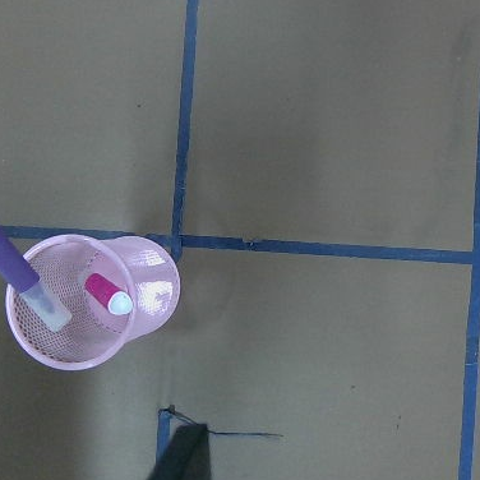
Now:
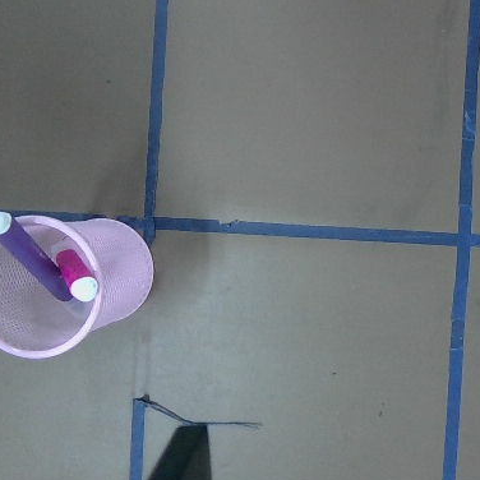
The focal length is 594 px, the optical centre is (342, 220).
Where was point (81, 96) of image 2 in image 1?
[112, 119]
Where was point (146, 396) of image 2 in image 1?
[171, 407]
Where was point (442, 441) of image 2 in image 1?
[457, 453]
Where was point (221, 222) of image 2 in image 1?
[245, 241]
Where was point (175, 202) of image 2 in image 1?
[201, 221]
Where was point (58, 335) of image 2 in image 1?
[91, 348]
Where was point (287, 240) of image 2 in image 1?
[308, 258]
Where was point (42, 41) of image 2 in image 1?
[77, 67]
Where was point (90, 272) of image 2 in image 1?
[121, 287]
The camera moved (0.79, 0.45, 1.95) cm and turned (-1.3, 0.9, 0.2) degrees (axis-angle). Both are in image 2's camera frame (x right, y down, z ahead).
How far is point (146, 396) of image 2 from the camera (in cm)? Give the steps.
Same point in image 1: (171, 407)
Lens distortion: small
With the camera's turn undone = (171, 407) rotated by (1.3, -0.9, -0.2) degrees = (163, 394)
Parallax in x = 163 - 146 = 17 px
Pixels from centre = 163 - 342 = -179 px
Depth = (focal length * move right - pixels from centre * move ahead) / parallax = (594 * 0.79 - (-179) * 1.95) / 17 = (469.26 - (-349.05)) / 17 = 818.31 / 17 = 48.1 cm
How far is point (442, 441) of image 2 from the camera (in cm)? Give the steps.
Same point in image 1: (457, 453)
Lens distortion: small
With the camera's turn undone = (457, 453) rotated by (1.3, -0.9, -0.2) degrees = (447, 437)
Parallax in x = 447 - 442 = 5 px, too small to triangulate
Estimated depth: about 46.3 cm
